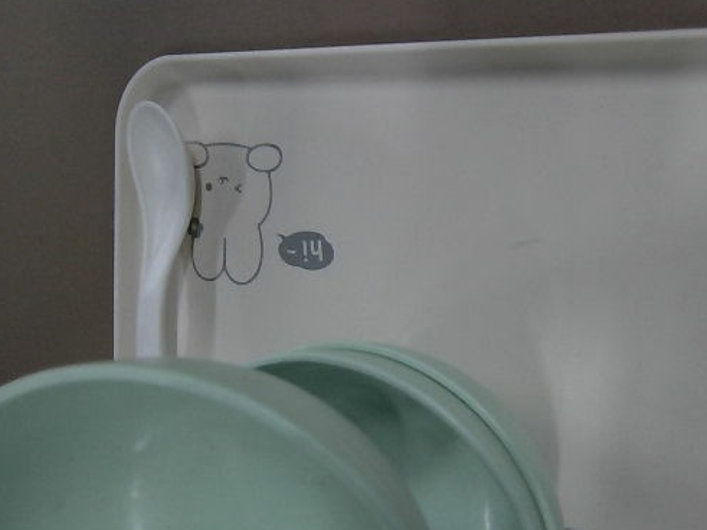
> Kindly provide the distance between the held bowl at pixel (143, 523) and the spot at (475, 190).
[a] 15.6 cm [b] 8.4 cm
a
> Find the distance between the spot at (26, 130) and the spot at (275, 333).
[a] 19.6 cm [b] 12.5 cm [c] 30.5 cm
a
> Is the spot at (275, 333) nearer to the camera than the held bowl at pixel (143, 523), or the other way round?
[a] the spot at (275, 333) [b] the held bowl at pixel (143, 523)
b
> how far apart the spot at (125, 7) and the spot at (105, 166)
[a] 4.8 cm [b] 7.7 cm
b
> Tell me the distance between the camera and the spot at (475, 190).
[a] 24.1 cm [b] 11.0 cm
a
